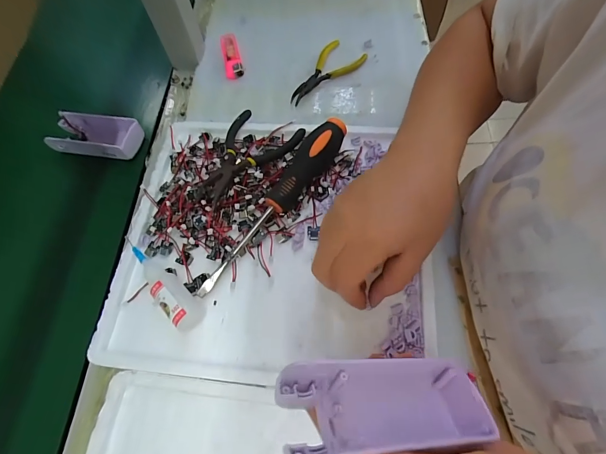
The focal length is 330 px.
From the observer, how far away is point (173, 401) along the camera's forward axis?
0.817 ft

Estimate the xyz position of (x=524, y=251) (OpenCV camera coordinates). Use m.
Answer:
(0.123, 0.014, 0.185)

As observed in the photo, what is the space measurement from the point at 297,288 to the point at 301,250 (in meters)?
0.04

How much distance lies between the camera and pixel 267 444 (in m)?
0.24

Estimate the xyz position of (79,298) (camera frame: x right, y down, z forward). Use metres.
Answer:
(-0.512, 0.164, 0.762)

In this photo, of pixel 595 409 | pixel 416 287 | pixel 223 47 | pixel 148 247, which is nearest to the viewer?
pixel 595 409

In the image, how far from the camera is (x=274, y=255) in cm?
29.8

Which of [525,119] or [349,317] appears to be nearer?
[525,119]

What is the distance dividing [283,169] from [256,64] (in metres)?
0.36

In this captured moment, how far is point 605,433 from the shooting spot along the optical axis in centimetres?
15.1

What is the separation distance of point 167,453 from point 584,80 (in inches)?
14.08

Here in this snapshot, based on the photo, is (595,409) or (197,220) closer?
(595,409)

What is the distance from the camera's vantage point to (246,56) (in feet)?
1.87

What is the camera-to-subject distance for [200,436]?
0.791 feet

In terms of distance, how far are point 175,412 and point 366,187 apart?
8.60 inches

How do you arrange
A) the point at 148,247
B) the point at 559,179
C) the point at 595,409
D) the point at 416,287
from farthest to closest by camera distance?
the point at 148,247
the point at 416,287
the point at 559,179
the point at 595,409

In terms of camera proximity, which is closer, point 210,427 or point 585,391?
point 585,391

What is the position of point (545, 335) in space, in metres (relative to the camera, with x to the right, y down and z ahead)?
(0.129, 0.058, 0.176)

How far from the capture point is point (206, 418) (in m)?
0.25

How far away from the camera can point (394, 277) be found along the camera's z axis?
0.778ft

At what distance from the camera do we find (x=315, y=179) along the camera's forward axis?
0.32m

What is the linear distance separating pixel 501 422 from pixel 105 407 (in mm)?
295

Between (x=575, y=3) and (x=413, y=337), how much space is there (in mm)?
241
